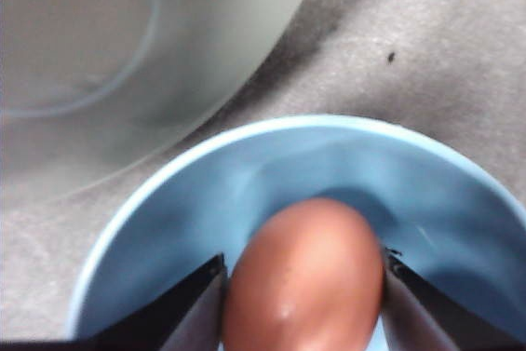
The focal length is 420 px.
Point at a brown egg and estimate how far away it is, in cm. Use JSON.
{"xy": [303, 300], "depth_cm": 10.1}
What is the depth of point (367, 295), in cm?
10.9
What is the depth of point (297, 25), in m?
0.159
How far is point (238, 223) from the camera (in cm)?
13.5
